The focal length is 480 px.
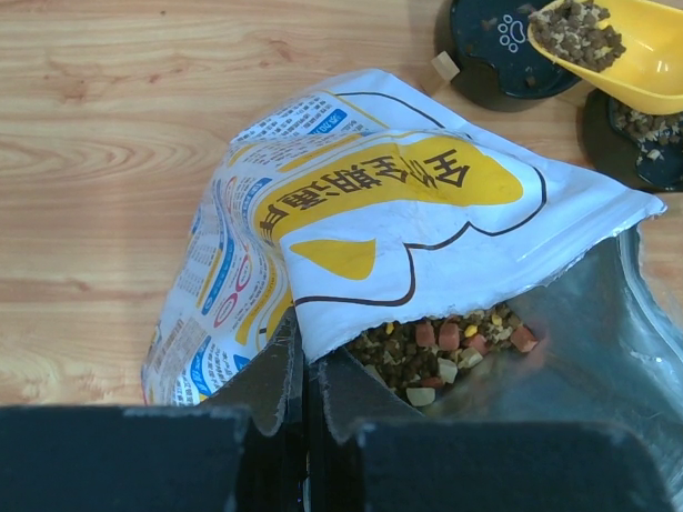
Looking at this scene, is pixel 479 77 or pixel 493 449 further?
pixel 479 77

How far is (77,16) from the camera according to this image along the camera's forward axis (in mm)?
401

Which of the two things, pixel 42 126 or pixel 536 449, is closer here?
pixel 536 449

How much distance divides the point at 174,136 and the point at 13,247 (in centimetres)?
16.8

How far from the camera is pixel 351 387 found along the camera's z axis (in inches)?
3.54

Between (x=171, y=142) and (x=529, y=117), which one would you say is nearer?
(x=171, y=142)

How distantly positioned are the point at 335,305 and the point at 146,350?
34.6 cm

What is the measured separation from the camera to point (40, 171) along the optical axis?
0.40 metres

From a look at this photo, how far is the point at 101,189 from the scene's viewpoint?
0.40 m

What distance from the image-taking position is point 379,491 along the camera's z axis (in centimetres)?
3.2

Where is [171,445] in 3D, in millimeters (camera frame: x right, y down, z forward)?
(-11, 13, 31)

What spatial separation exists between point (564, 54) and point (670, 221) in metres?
0.23

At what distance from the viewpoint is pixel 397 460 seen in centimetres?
3.2

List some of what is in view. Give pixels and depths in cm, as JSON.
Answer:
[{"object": "open bag", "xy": [387, 213], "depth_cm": 13.6}]

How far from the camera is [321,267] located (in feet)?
0.39

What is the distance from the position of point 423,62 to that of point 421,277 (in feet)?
1.20

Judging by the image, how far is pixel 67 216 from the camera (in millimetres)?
398

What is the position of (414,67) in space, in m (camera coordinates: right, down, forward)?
(0.065, -0.169, 0.436)
